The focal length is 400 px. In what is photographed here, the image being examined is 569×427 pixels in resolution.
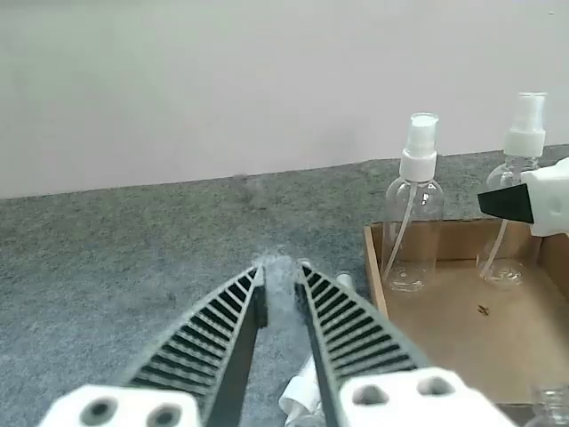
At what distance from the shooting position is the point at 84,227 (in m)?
0.425

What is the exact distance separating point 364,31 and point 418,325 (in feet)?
0.969

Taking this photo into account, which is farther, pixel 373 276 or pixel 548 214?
pixel 373 276

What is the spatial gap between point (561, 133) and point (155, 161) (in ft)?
1.619

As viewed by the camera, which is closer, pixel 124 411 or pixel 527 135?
pixel 124 411

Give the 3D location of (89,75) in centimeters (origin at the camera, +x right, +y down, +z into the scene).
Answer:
(-20.2, -14.4, 42.1)

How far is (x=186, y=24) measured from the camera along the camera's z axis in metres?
0.401

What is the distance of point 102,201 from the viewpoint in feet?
1.524

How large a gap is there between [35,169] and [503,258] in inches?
19.72

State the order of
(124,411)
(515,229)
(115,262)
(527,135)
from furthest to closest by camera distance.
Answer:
(115,262)
(515,229)
(527,135)
(124,411)

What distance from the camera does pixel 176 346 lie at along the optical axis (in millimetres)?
95

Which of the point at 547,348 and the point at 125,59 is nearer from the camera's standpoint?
the point at 547,348

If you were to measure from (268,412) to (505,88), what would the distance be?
42.7 centimetres

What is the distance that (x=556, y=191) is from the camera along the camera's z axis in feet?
0.739

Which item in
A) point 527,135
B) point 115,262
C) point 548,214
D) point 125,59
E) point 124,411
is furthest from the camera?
point 125,59

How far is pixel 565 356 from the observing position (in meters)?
0.264

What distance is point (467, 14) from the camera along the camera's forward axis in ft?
1.355

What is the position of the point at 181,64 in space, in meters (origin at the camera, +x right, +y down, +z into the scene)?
(-0.106, -0.155, 0.421)

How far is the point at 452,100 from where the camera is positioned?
46.1 cm

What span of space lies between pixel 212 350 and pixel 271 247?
0.928 feet

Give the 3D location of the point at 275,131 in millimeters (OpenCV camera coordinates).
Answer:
(-10, -95, 466)

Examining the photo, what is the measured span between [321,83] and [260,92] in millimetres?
68

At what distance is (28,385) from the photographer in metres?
0.276
